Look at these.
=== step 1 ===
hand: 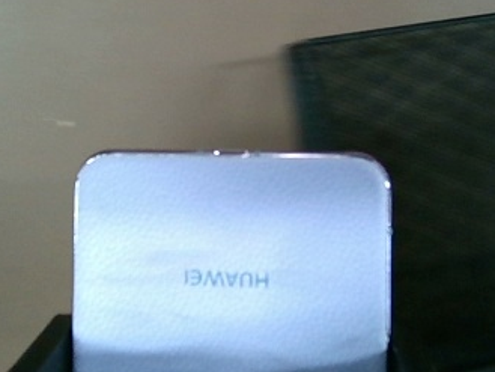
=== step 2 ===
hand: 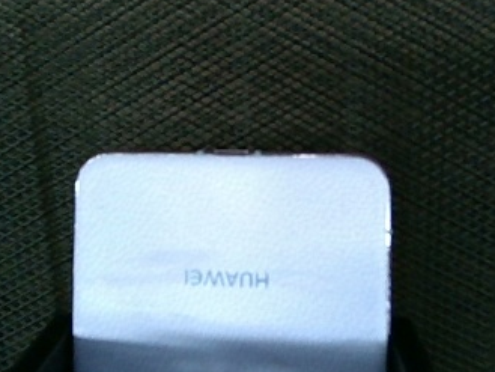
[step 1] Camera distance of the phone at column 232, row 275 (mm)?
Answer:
137
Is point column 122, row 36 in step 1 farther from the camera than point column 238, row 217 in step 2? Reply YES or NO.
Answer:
YES
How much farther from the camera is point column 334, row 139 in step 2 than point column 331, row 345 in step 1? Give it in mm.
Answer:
83
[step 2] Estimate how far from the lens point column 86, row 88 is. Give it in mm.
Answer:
220
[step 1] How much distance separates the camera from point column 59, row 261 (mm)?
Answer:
367
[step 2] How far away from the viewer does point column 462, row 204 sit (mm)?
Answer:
222
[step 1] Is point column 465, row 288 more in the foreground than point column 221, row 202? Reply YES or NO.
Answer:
NO
